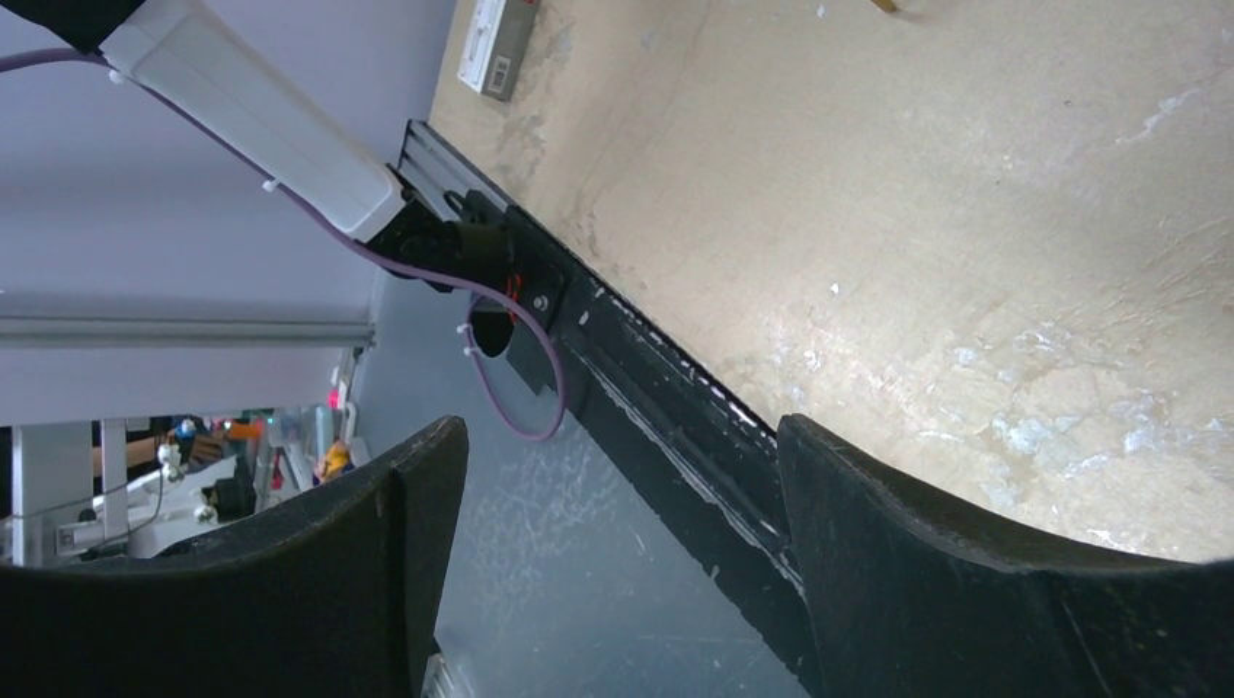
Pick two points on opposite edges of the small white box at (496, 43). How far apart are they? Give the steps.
Physical size ≈ 5.7 cm
Edges: (468, 35), (524, 51)
Size in the image = √((524 − 468)² + (51 − 35)²) = 58 px
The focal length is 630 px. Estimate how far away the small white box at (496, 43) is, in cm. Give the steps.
Depth = focal length × physical size / size in the image = 630 × 5.7 / 58 = 61.9 cm
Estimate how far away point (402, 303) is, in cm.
81.2
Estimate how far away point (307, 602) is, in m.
0.075
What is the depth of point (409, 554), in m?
0.109
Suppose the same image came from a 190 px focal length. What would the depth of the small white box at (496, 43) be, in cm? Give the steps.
Depth = focal length × physical size / size in the image = 190 × 5.7 / 58 = 18.7 cm
